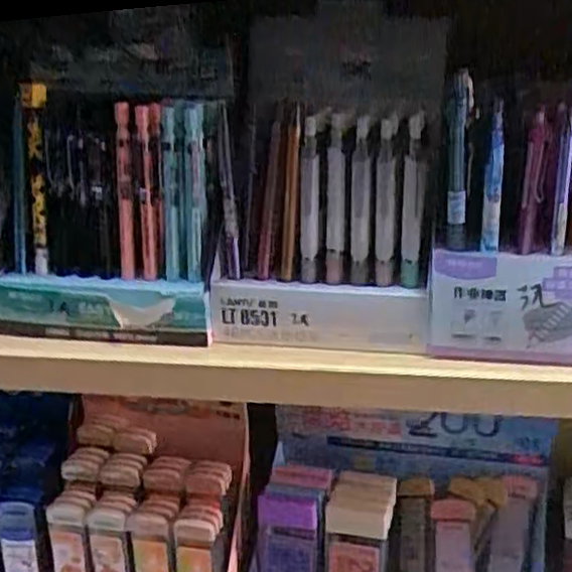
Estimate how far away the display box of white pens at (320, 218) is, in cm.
49.5
